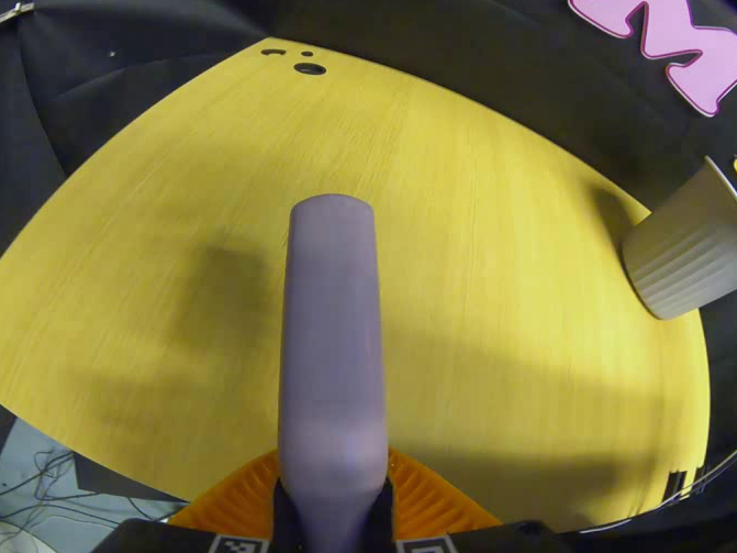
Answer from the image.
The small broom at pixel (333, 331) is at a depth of 119 mm.
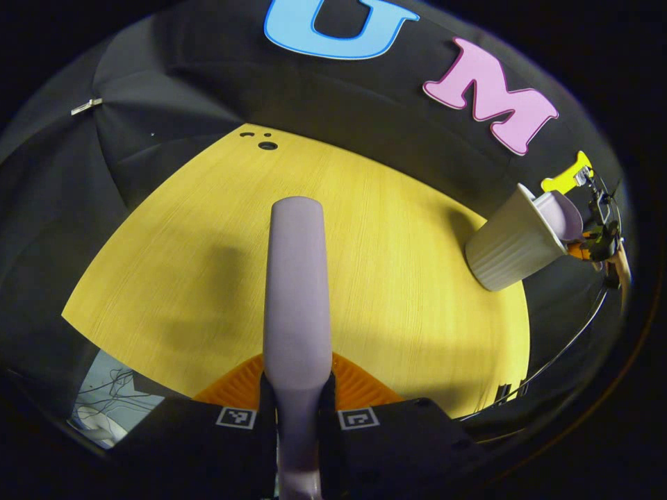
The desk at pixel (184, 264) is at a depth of 271 mm.
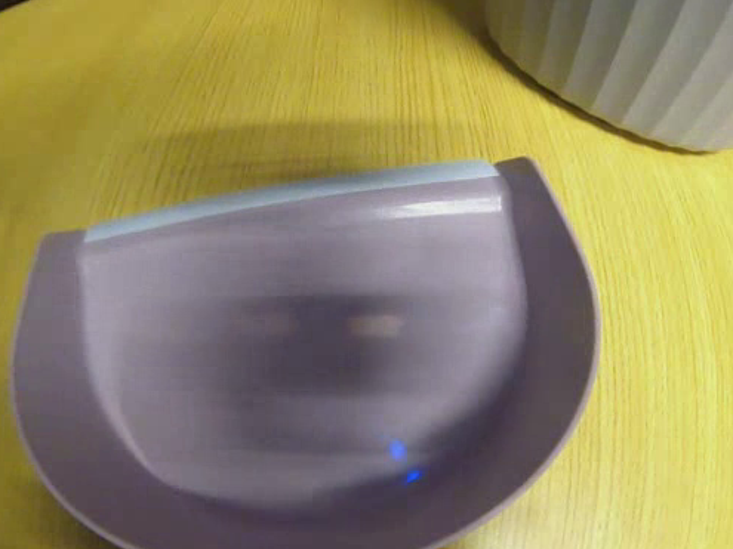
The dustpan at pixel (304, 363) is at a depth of 141 mm.
